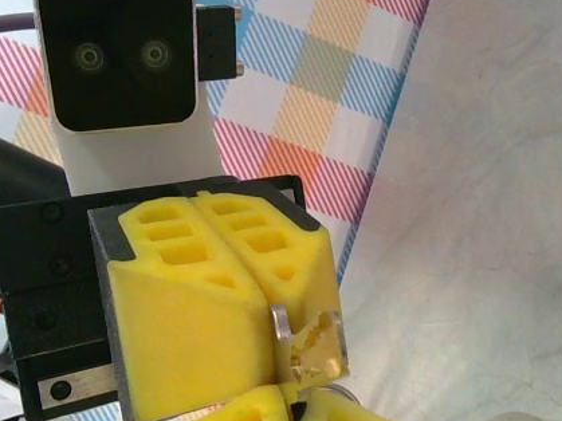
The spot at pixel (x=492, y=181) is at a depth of 19.7 in.
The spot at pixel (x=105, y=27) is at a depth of 5.8 in.
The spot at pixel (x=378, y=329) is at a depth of 24.6 in.
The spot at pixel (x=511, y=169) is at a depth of 18.8 in.
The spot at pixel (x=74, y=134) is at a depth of 6.1 in.
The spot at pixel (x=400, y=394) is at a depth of 21.0 in.
